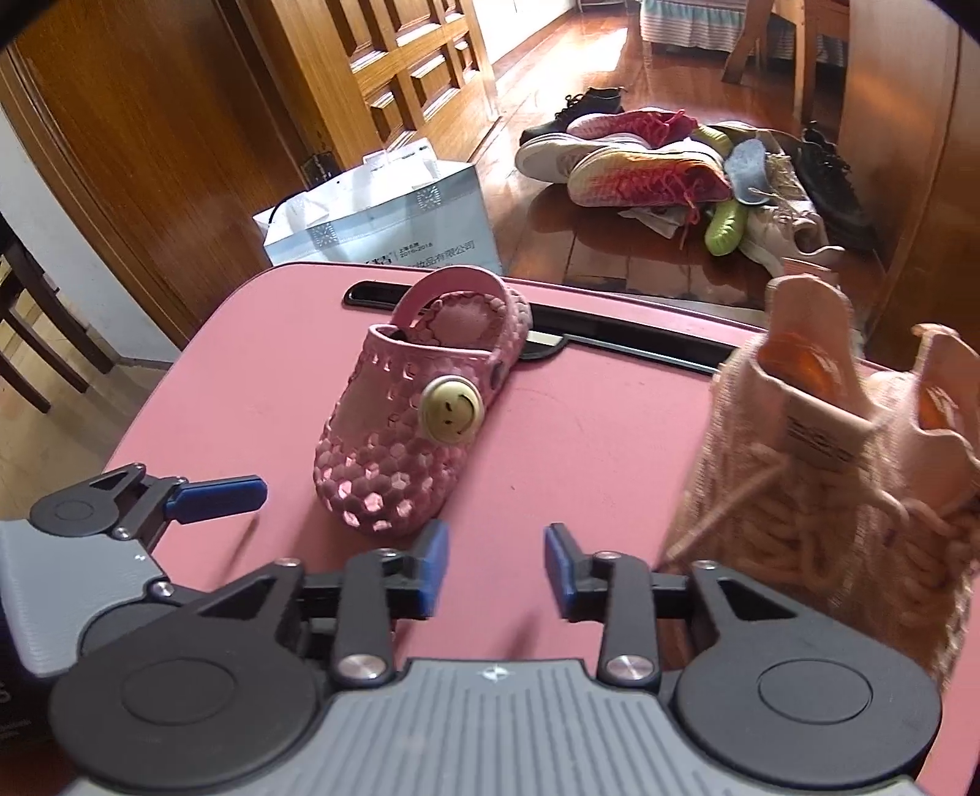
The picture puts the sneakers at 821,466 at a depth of 0.107m.
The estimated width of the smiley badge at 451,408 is 0.026m.
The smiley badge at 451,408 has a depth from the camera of 0.175m.
